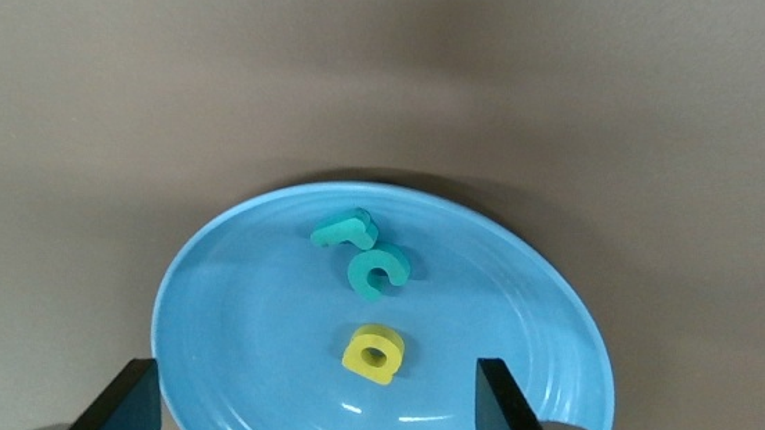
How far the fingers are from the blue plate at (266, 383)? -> about 10.9 cm
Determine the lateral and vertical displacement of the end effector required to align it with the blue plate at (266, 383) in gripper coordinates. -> 3.2 cm to the left; 5.1 cm down
